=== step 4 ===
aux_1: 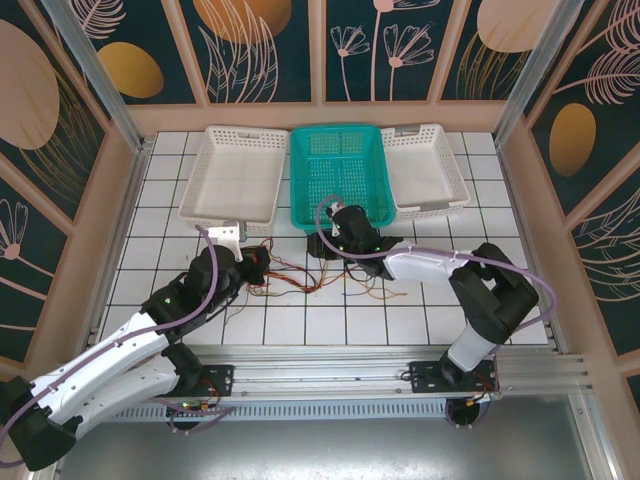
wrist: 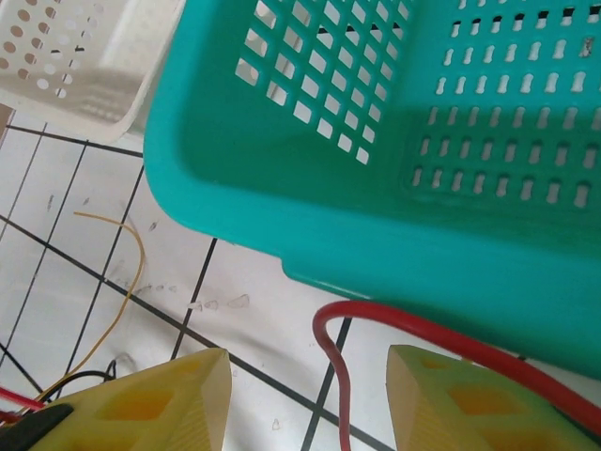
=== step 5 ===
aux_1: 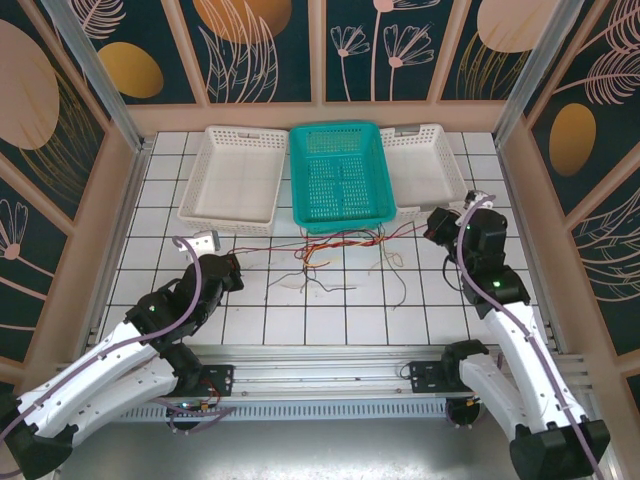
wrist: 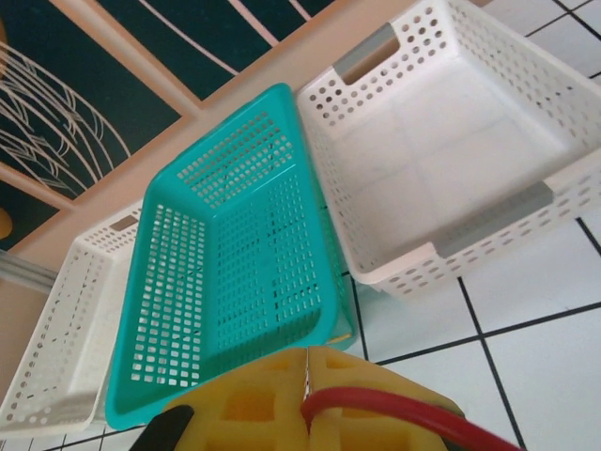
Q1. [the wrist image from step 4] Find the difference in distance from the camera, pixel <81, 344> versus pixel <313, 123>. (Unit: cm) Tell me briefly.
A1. Pixel <81, 344> sits 13.6 cm further back.

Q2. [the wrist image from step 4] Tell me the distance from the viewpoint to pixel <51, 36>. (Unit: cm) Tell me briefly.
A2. Its depth is about 32.7 cm.

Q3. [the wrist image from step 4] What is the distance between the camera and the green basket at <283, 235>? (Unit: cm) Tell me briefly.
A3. The green basket at <283, 235> sits about 7.7 cm away.

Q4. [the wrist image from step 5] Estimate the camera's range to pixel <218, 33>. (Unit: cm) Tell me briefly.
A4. Around 49.1 cm.

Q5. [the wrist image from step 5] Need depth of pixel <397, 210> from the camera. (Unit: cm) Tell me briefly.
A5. The camera is 39.3 cm from pixel <397, 210>.

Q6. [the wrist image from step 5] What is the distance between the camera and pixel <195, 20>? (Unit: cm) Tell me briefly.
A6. Maybe 47.6 cm.

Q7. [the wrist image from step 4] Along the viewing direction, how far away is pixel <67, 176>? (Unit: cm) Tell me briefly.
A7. The depth is 34.7 cm.

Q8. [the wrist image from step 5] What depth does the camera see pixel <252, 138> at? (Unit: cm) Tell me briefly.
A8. Maybe 50.9 cm.

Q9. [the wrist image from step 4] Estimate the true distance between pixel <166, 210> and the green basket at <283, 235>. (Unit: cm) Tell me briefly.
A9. The distance is about 3.8 cm.

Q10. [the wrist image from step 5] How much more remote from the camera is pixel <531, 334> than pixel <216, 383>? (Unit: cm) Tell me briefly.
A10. About 20.0 cm further away.

